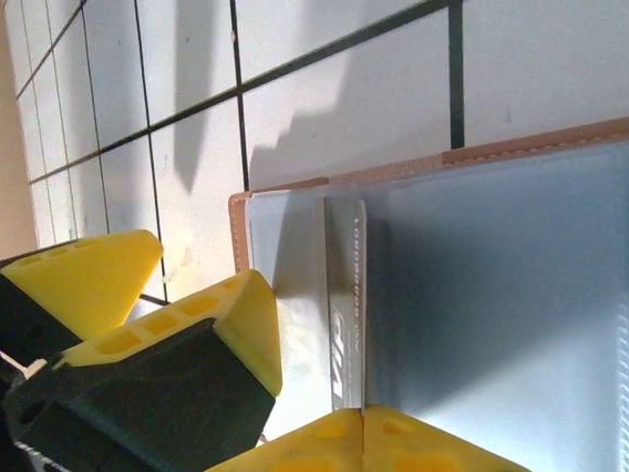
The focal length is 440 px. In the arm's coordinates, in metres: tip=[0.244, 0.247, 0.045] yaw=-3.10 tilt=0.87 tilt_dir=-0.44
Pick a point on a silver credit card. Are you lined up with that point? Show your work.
Silver credit card: at (347, 299)
Where the gripper would land if it went straight down: (444, 393)
Error right in the picture ~ -0.027 m
Error up in the picture ~ 0.023 m
Picture right, in the arm's axes = (cos(yaw), sin(yaw)) = (cos(-3.10), sin(-3.10)) = (-0.999, -0.042)
Picture up, in the arm's axes = (-sin(yaw), cos(yaw)) = (0.042, -0.999)
Move = error right * picture right + error up * picture up = -0.027 * (-0.999, -0.042) + 0.023 * (0.042, -0.999) = (0.028, -0.022) m
Goal = tip + move = (0.244, 0.247) + (0.028, -0.022) = (0.272, 0.225) m
Distance to move = sqrt(0.028**2 + (-0.022)**2) = 0.036 m
Lined up (within 0.02 m)? 0.036 >= 0.02, so no
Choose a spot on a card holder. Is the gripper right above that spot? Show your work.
Card holder: at (529, 277)
Where the gripper would land if it went straight down: (444, 393)
Error right in the picture ~ 0.022 m
Error up in the picture ~ 0.032 m
Picture right, in the arm's axes = (cos(yaw), sin(yaw)) = (cos(-3.10), sin(-3.10)) = (-0.999, -0.042)
Picture up, in the arm's axes = (-sin(yaw), cos(yaw)) = (0.042, -0.999)
Move = error right * picture right + error up * picture up = 0.022 * (-0.999, -0.042) + 0.032 * (0.042, -0.999) = (-0.021, -0.033) m
Goal = tip + move = (0.244, 0.247) + (-0.021, -0.033) = (0.223, 0.214) m
Distance to move = sqrt((-0.021)**2 + (-0.033)**2) = 0.039 m
Lined up (within 0.02 m)? 0.039 >= 0.02, so no
